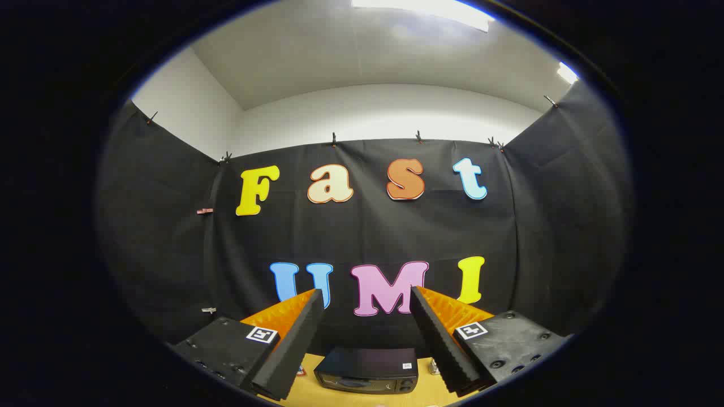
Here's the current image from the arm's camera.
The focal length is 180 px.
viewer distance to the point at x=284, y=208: 84 cm.
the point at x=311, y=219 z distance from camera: 82 cm.
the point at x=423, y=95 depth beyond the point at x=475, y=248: 83 cm.
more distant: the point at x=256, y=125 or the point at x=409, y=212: The point at x=256, y=125.
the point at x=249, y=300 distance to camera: 69 cm.
